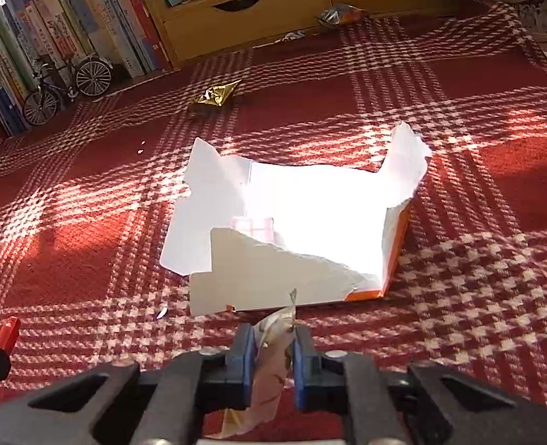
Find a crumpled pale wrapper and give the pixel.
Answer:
(270, 362)

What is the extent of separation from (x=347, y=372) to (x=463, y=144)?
0.26m

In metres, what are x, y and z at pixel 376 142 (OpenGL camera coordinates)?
(0.081, 0.064, -0.306)

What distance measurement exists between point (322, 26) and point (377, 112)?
26.6 centimetres

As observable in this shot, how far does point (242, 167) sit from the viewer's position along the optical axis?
31.2 cm

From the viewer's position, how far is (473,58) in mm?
371

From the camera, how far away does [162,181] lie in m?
0.35

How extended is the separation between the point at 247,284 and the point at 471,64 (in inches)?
13.09

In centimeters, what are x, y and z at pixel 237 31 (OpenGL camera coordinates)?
(-5.3, 28.2, -54.3)

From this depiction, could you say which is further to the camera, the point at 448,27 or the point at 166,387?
the point at 448,27

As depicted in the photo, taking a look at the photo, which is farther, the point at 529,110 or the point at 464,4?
the point at 464,4

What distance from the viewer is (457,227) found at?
0.749ft

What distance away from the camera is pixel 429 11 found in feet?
1.64

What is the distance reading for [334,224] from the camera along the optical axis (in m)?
0.26

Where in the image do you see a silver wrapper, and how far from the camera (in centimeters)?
[338, 14], 48.4 centimeters

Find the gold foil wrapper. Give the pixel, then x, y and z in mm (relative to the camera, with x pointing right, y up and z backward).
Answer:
(217, 94), at (-59, 135, -406)

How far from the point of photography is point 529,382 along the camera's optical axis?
154mm

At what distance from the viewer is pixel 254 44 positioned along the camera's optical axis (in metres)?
0.55

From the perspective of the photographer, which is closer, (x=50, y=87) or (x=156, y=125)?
(x=156, y=125)
